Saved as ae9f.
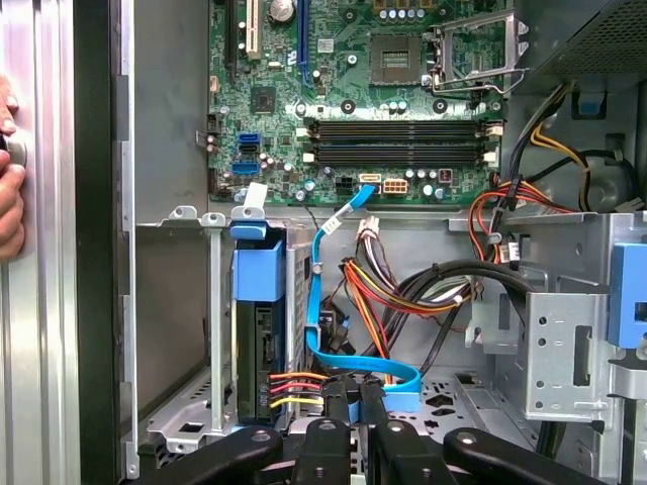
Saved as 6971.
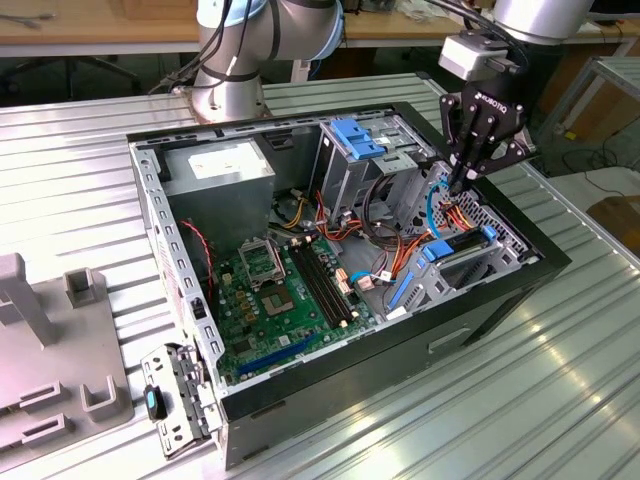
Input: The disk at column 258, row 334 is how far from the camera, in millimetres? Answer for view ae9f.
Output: 210
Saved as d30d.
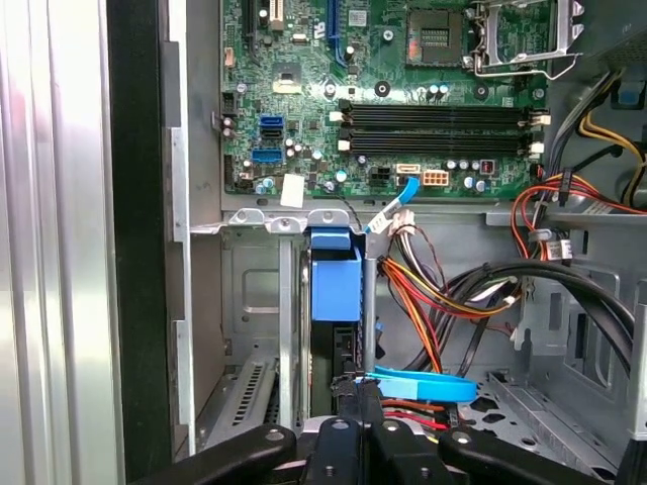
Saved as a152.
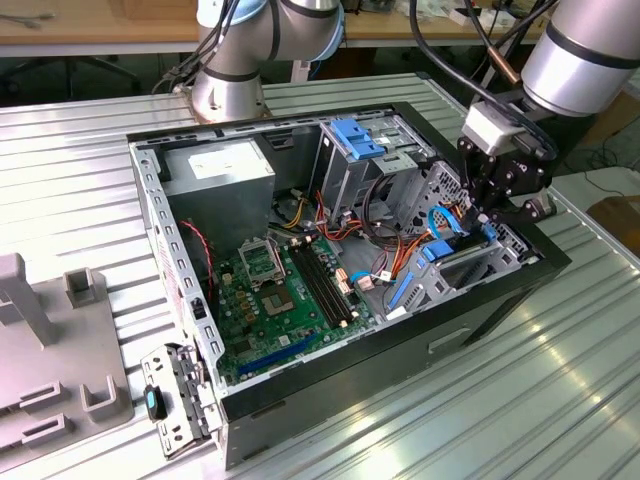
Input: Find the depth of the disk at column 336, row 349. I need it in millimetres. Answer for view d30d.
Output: 179
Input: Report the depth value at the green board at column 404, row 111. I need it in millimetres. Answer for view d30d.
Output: 299
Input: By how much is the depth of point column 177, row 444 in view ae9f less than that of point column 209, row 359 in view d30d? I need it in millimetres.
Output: 63
